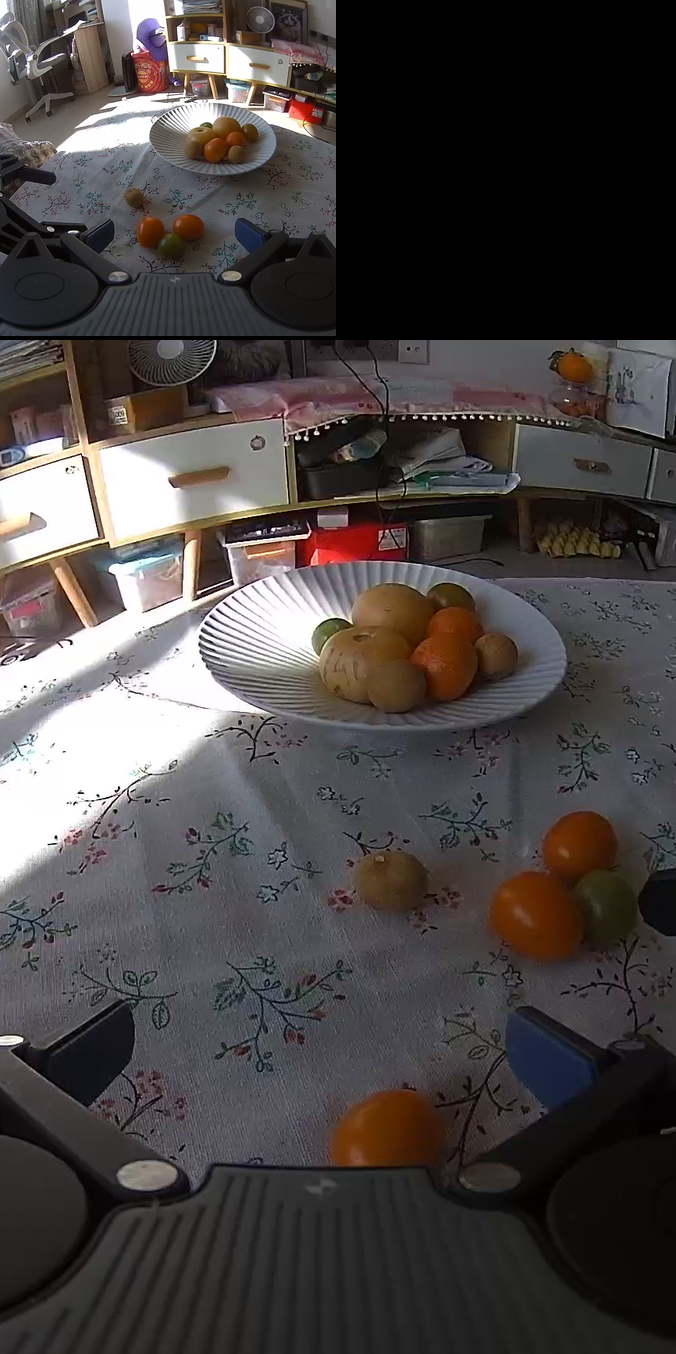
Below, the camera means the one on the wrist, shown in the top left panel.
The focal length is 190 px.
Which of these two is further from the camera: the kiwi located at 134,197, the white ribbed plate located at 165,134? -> The white ribbed plate.
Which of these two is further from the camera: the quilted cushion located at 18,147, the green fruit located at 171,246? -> The quilted cushion.
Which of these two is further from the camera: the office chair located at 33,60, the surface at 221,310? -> The office chair located at 33,60.
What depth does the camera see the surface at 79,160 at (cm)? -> 33.8 centimeters.
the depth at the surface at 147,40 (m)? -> 1.102 meters.
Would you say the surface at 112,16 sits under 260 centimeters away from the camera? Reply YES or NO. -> YES.
